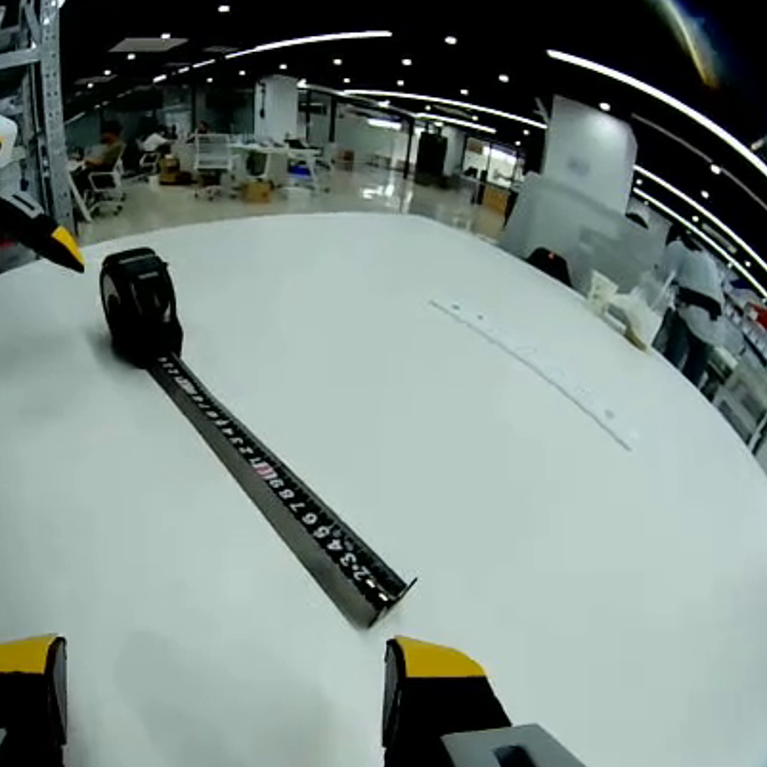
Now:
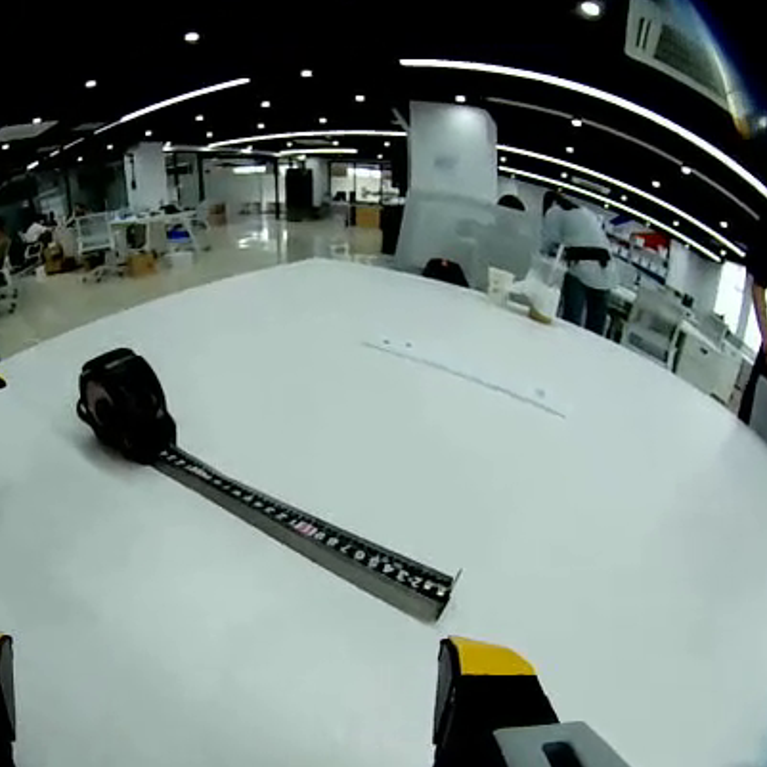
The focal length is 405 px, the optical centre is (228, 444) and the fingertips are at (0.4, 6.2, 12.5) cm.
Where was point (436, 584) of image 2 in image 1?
[382, 587]
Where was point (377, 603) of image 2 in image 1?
[309, 580]
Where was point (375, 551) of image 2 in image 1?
[330, 520]
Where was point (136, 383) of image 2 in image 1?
[146, 283]
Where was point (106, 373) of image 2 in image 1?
[119, 269]
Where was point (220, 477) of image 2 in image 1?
[205, 394]
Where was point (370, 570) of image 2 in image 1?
[313, 540]
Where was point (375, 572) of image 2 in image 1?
[318, 545]
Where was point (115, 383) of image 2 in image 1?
[126, 280]
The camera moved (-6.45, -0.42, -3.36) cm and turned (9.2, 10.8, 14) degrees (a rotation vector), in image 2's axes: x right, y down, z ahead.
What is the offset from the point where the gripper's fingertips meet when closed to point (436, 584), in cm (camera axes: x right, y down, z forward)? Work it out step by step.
Match in image 1: (382, 587)
Lens distortion: too large to triangulate
Depth: about 20.6 cm
Right of the camera: about 12.2 cm
Down from the camera: about 8.2 cm
Offset = (right, down, depth) - fingertips = (12.2, 8.2, 20.6) - (0.4, 6.2, 12.5) = (11.8, 2.0, 8.1) cm
Between the fingers? no
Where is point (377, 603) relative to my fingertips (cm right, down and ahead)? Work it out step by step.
Match in image 1: (309, 580)
Lens distortion: too large to triangulate
Depth: about 21.4 cm
Right of the camera: about 8.7 cm
Down from the camera: about 9.3 cm
Offset = (right, down, depth) - fingertips = (8.7, 9.3, 21.4) - (0.4, 6.2, 12.5) = (8.3, 3.1, 8.9) cm
Between the fingers? no
